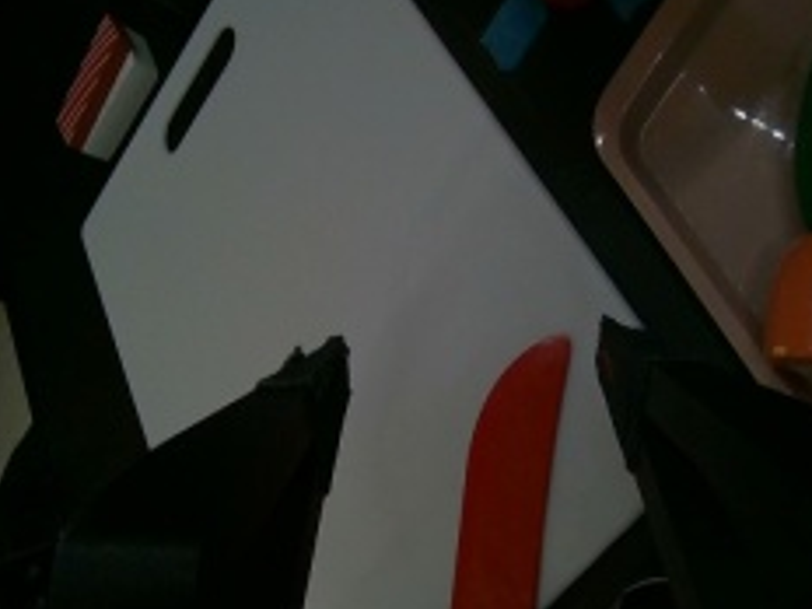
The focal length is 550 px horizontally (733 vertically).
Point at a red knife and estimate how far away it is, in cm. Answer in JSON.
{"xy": [512, 453], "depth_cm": 27.4}
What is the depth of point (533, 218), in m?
0.292
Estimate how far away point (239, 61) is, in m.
0.420
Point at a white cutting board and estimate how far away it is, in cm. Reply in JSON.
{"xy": [344, 173], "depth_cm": 35.8}
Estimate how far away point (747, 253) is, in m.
0.243
